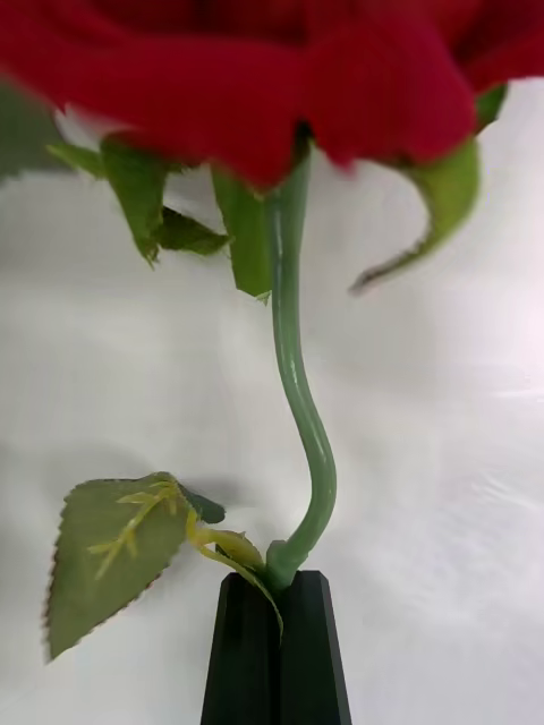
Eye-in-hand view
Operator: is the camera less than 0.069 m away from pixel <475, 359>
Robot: no
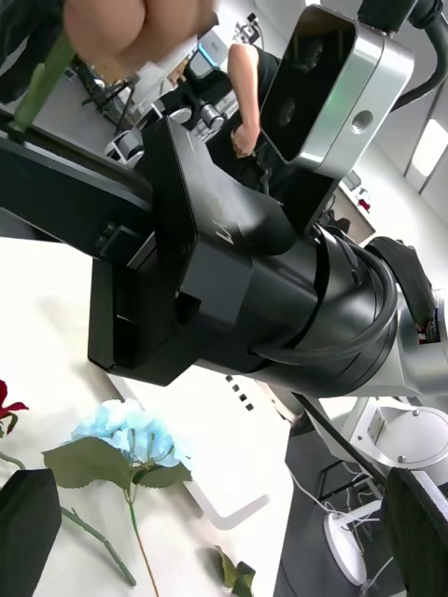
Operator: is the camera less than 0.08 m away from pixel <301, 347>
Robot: no
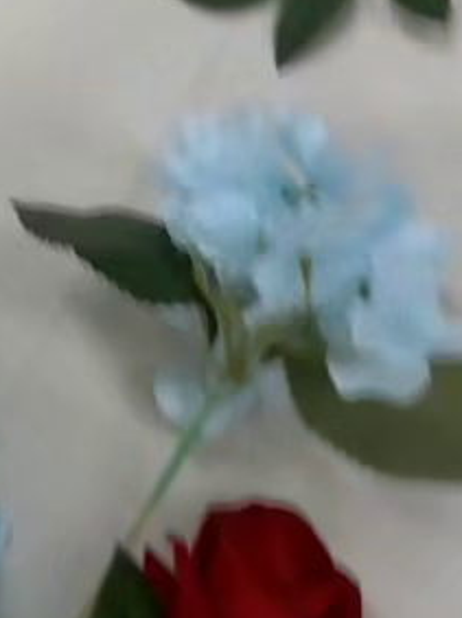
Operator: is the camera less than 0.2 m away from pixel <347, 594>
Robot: no
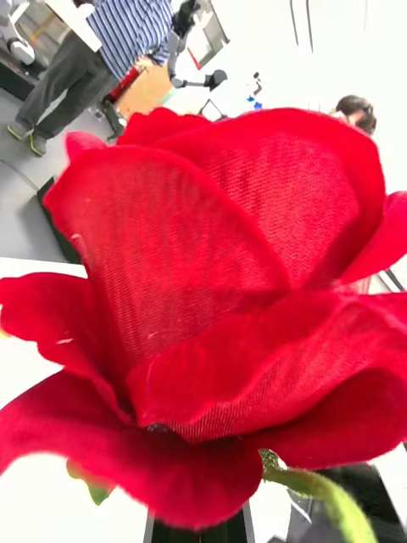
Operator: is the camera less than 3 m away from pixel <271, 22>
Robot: no
